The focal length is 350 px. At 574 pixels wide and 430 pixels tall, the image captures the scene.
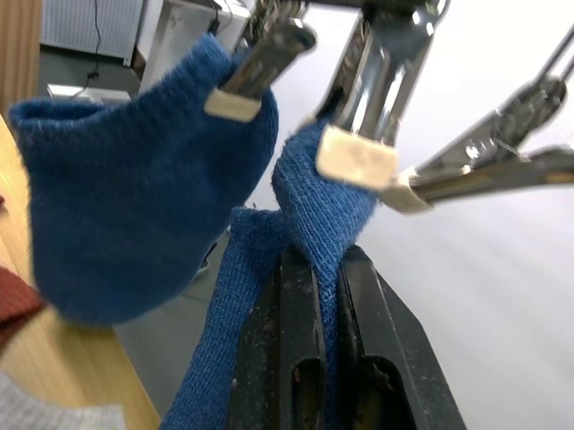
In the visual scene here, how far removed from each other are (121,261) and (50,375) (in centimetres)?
8.6

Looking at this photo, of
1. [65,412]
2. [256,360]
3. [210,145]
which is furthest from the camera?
[65,412]

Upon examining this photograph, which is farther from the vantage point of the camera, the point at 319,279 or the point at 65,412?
the point at 65,412

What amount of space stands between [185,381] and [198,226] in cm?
8.6

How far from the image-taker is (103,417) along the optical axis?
191 mm

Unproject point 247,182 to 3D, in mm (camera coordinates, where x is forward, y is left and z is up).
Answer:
(164, 19, 14)

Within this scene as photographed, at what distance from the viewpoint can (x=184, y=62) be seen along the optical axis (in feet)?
0.354

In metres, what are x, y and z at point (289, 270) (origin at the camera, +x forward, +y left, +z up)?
(0.076, 0.000, -0.013)

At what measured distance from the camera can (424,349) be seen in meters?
0.063

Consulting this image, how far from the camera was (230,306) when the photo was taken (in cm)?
9.6

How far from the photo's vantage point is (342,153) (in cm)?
8.5

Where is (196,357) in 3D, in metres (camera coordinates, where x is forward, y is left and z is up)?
(0.097, 0.025, -0.041)

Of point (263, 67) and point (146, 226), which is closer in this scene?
point (263, 67)

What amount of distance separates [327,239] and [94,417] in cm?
19.3

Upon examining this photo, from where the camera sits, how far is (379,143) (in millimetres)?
88

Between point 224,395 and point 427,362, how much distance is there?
0.171ft

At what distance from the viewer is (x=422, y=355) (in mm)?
62

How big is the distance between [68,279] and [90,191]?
0.232 feet

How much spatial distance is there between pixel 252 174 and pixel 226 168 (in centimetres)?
1.3

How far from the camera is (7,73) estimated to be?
0.361 m

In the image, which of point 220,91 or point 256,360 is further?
point 220,91

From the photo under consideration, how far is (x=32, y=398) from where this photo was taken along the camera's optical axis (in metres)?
0.184

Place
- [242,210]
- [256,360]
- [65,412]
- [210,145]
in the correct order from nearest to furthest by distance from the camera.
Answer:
[256,360] → [242,210] → [210,145] → [65,412]
